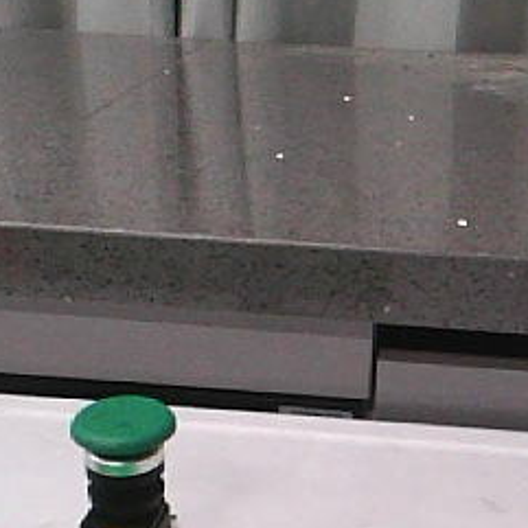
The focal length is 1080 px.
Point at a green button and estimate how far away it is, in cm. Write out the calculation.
Position in the image: (125, 426)
Edges: (71, 427), (174, 427)
Size in the image = 174 - 71 = 103 px
Physical size ≈ 3.7 cm
Distance from the camera = focal length · physical size / size in the image = 1080 · 3.7 / 103 = 38.8 cm
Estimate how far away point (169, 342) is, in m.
0.56
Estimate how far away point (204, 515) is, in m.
0.48
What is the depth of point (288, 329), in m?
0.55
